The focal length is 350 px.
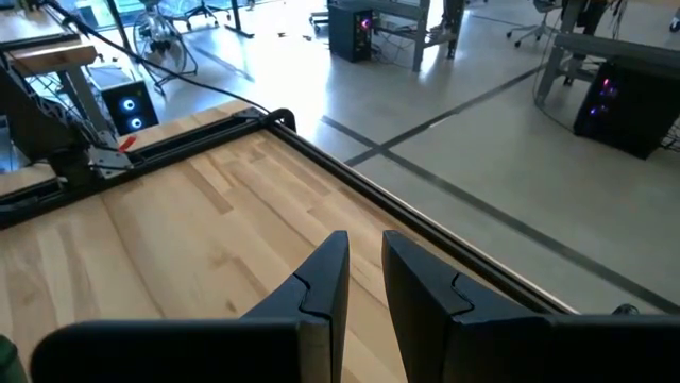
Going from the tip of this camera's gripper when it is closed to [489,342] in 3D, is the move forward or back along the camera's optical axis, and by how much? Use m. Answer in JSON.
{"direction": "back", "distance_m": 0.064}

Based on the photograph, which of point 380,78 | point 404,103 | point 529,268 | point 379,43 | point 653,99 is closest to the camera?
point 529,268

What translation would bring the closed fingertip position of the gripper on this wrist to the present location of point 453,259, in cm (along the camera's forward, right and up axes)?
(38.3, 15.3, -8.2)

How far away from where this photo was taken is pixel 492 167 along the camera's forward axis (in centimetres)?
208.8

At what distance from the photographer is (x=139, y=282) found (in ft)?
1.532

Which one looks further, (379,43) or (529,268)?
(379,43)

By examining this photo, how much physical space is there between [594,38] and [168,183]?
2.931 m

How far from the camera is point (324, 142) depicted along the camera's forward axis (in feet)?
7.675

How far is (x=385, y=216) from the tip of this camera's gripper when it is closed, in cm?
46.0

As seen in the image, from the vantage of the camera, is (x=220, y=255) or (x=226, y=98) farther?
(x=226, y=98)

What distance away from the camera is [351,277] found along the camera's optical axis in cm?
47.1

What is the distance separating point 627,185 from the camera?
1.944m

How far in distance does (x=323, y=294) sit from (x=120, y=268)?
1.722 feet

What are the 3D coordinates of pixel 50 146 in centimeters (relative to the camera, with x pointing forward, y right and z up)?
(52.8, -44.3, 6.4)

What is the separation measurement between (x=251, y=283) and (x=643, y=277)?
1.746 m

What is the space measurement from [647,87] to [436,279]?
2.785 meters

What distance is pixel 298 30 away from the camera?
427.3cm

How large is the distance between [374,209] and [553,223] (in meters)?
1.518

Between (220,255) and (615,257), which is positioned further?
(615,257)

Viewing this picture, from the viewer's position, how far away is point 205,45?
13.204ft

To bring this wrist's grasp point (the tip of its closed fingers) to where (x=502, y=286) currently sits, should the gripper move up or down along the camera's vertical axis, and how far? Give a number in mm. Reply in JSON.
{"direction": "down", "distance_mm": 110}

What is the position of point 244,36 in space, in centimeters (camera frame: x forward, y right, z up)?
(427.7, -115.5, 187.6)

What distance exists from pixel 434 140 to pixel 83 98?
193.2 centimetres

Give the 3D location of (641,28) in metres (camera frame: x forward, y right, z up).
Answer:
(3.415, 3.017, 1.588)

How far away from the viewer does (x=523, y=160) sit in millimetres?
2146

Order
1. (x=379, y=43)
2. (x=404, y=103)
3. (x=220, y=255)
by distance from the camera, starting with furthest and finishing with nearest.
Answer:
(x=379, y=43) → (x=404, y=103) → (x=220, y=255)

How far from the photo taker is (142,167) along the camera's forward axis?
25.61 inches
